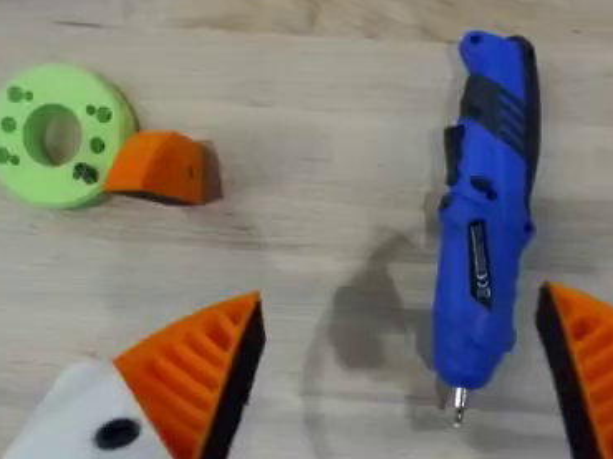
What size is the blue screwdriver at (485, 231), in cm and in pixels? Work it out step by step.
Physical size ≈ 20.0 cm
Opposite edges: (476, 388), (498, 35)
Size in the image = √((498 − 476)² + (388 − 35)²) = 354 px
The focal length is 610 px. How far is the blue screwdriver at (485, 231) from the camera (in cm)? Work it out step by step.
Distance from the camera = focal length × physical size ÷ size in the image = 610 × 20.0 ÷ 354 = 34.5 cm
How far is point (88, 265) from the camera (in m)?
0.393
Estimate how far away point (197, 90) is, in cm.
38.7
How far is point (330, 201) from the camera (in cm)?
38.4
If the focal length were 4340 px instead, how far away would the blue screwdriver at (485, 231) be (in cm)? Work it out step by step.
Distance from the camera = focal length × physical size ÷ size in the image = 4340 × 20.0 ÷ 354 = 245.2 cm
